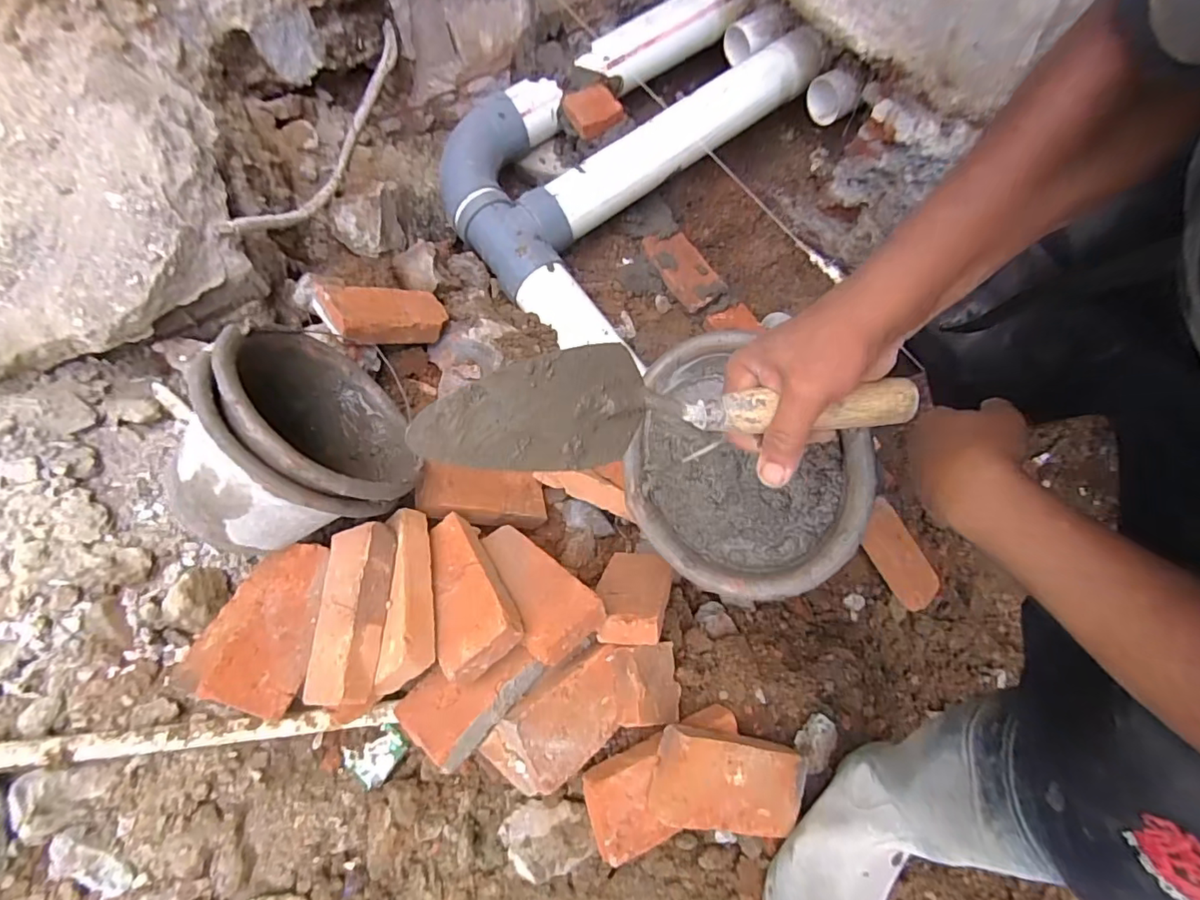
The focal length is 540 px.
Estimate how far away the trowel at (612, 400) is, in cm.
33.8
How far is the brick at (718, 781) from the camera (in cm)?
61.1
